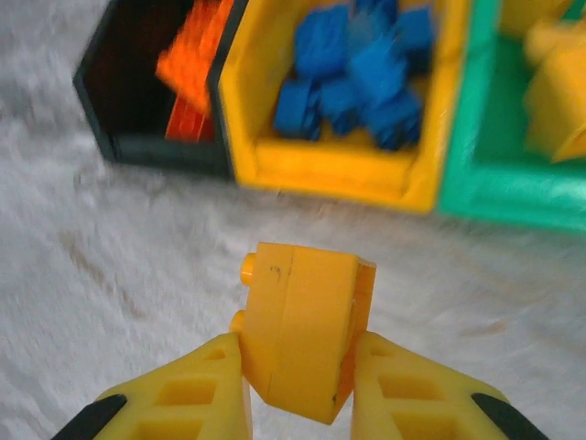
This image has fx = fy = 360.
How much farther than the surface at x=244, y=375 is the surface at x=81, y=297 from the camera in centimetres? By about 20.2 cm.
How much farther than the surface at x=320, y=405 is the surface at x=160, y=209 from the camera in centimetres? By about 20.6 cm.
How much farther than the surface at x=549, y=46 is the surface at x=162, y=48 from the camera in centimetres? By about 10.4 cm.
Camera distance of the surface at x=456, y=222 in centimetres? I'd estimate 21.2 cm.
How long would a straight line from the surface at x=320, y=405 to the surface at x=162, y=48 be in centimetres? Looks like 30.4 cm.
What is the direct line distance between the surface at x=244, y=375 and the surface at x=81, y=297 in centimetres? It's about 25.8 cm.
